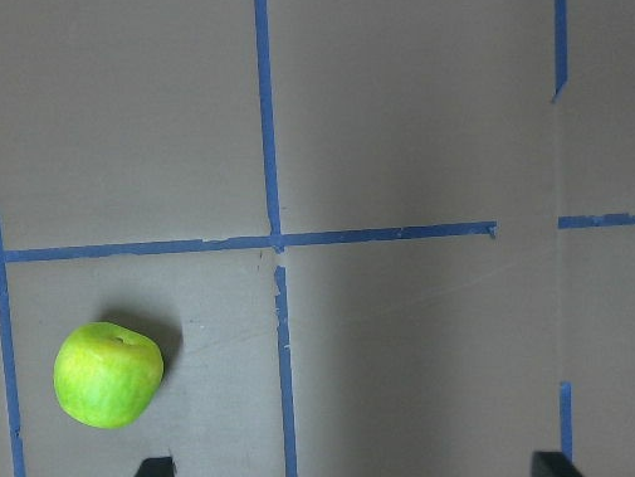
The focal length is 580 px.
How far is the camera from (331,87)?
0.488 m

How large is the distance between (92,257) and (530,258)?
0.371 m

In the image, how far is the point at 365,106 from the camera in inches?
19.24

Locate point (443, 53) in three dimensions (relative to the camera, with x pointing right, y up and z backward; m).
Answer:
(0.103, 0.152, -0.487)

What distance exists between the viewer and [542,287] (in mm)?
497

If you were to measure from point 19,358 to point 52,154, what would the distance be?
0.179m

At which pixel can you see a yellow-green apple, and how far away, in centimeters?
(108,374), 42.7 centimeters

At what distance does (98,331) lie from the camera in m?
0.452

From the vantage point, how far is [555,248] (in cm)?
49.5

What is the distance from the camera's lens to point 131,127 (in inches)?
19.23

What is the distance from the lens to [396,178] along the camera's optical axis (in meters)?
0.492

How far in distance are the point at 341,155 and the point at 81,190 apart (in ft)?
0.728

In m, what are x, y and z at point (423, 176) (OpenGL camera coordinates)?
(0.088, 0.051, -0.492)

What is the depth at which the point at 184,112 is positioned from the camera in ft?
1.602

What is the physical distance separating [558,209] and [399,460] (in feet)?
0.832
